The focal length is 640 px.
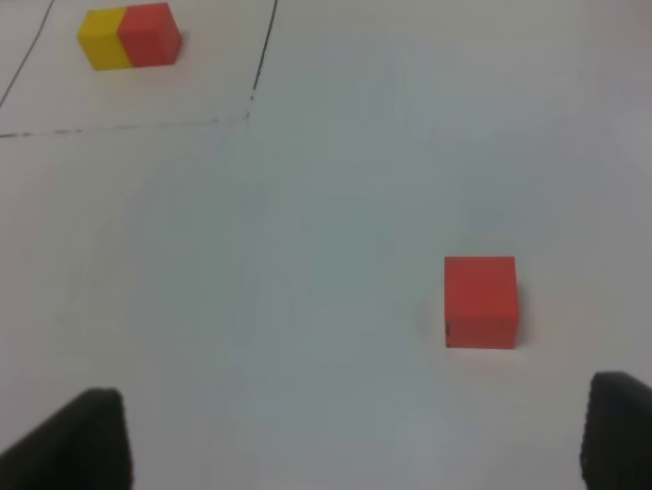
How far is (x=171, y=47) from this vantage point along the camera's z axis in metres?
0.58

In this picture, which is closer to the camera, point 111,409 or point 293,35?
point 111,409

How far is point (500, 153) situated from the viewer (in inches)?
18.36

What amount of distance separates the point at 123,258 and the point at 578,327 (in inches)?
11.74

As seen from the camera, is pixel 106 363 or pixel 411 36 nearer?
pixel 106 363

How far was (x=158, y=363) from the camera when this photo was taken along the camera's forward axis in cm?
39.4

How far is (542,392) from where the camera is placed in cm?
35.1

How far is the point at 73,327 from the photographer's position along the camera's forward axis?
1.376 feet

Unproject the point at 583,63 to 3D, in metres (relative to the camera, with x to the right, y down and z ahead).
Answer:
(0.203, -0.144, 0.515)

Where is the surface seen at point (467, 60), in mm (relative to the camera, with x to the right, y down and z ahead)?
(116, -152, 537)

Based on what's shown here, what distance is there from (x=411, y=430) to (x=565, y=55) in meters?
0.34

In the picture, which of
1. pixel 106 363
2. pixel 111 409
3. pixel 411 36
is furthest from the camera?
pixel 411 36

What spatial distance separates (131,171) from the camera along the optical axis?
0.51 metres

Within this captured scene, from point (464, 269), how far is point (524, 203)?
9.7cm

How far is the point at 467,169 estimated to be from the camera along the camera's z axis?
1.513 ft

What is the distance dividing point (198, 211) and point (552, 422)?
274mm

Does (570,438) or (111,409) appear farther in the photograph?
(570,438)

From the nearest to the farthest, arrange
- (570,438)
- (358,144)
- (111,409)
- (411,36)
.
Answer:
(111,409) < (570,438) < (358,144) < (411,36)

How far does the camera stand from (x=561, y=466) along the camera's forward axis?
32.6cm

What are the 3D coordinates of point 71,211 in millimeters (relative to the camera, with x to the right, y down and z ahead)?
(-189, -25, 486)

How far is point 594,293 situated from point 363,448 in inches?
6.51

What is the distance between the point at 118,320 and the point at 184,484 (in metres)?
0.12

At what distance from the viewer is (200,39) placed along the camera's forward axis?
0.61 m
